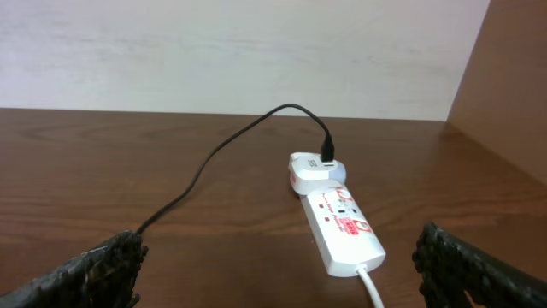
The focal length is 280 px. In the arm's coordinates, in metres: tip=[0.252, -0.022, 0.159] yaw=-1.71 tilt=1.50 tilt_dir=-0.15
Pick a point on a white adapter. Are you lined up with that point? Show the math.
White adapter: pixel (352, 251)
Going straight down, the gripper lands: below the image
Gap right in the image ≈ 0.093 m
Gap up in the image ≈ 0.135 m
Image right, in the arm's axes = (cos(yaw), sin(yaw)) = (cos(-1.71), sin(-1.71)) = (-0.139, -0.990)
Image up, in the arm's axes = (-sin(yaw), cos(yaw)) = (0.990, -0.139)
Move = gap right × image right + gap up × image up = 0.093 × (-0.139, -0.990) + 0.135 × (0.990, -0.139) = (0.121, -0.111) m
New position = tip + move = (0.252, -0.022) + (0.121, -0.111) = (0.373, -0.133) m
Distance to move = √(0.121² + (-0.111)²) = 0.164 m
Lined up (within 0.02 m)? 0.164 ≥ 0.02, so no
